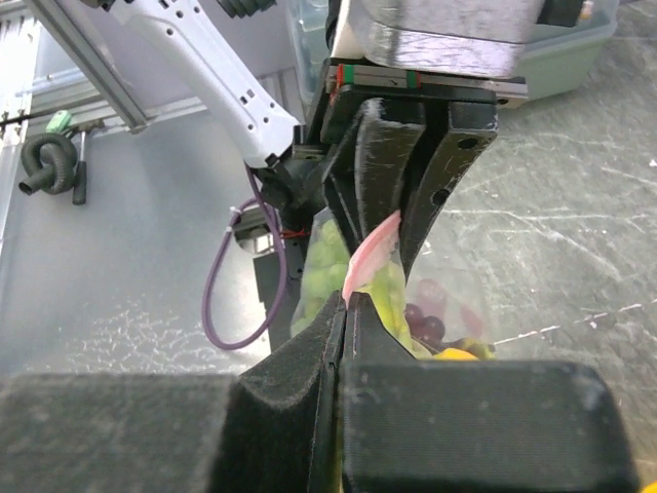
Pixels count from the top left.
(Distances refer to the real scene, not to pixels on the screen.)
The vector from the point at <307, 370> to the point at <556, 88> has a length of 695 mm.
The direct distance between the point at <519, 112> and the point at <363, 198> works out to 564 mm.
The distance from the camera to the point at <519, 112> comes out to 647 mm.
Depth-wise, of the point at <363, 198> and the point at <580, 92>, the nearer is the point at <363, 198>.
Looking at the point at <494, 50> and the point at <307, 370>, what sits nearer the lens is the point at <307, 370>.
